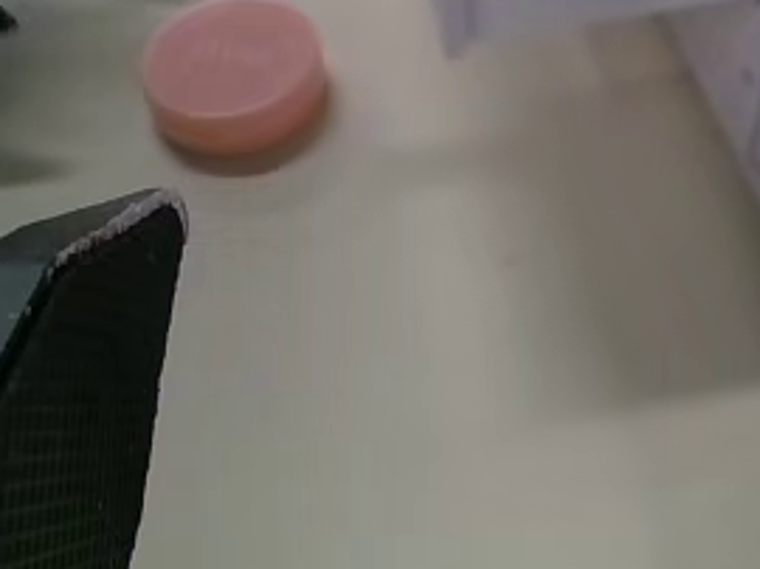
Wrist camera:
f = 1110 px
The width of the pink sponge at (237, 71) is 5.5 cm.
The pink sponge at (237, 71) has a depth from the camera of 34.9 cm.
